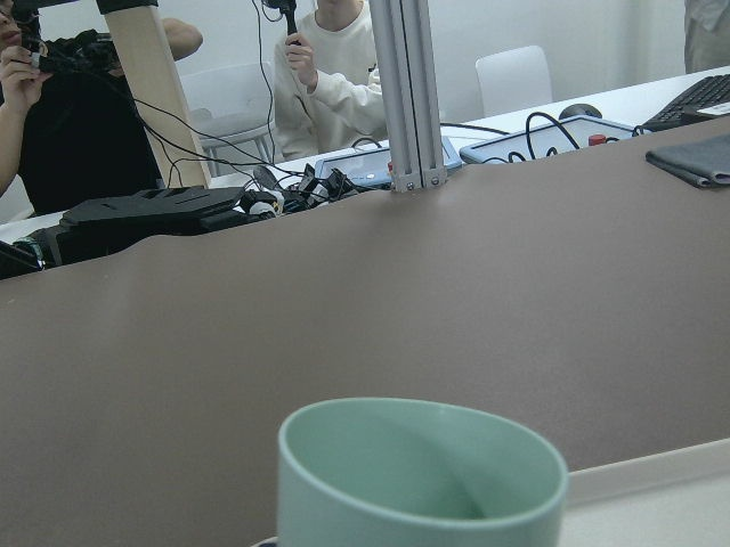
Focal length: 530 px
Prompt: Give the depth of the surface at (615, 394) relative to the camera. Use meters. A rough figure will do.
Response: Roughly 0.32 meters.

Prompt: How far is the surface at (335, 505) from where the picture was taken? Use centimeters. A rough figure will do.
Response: Looks like 11 centimeters.

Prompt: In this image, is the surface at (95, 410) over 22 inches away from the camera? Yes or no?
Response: No.

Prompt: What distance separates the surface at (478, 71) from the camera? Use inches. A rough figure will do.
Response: 84 inches or so.

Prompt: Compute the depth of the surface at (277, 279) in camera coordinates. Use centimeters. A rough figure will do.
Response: Maybe 53 centimeters.

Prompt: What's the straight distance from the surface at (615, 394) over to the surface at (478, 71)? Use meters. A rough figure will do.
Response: About 2.04 meters apart.

